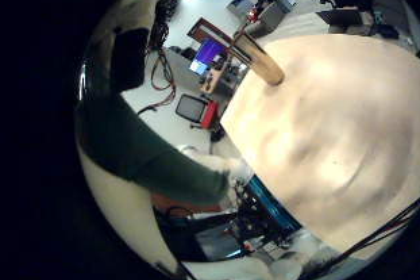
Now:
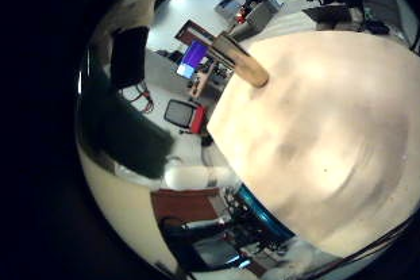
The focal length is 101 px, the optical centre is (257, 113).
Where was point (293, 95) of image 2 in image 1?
[307, 94]
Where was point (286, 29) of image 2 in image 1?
[299, 28]
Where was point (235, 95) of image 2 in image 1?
[250, 92]
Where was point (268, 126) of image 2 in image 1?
[281, 122]
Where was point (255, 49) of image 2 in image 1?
[270, 48]
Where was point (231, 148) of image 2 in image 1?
[244, 141]
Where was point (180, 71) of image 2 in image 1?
[192, 67]
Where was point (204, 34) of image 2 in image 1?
[216, 32]
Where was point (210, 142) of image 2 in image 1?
[219, 137]
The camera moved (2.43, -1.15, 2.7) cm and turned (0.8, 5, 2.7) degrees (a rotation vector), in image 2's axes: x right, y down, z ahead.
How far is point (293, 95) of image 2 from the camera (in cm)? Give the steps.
Same point in image 1: (307, 94)
Lens distortion: small
With the camera's turn undone = (307, 94) rotated by (-0.8, -5, -2.7) degrees = (295, 94)
Disparity in x = 295 − 293 = 2 px, too small to triangulate
Depth ≈ 35.2 cm
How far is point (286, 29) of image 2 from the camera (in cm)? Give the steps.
Same point in image 1: (299, 28)
Lens distortion: too large to triangulate
Depth ≈ 163.9 cm
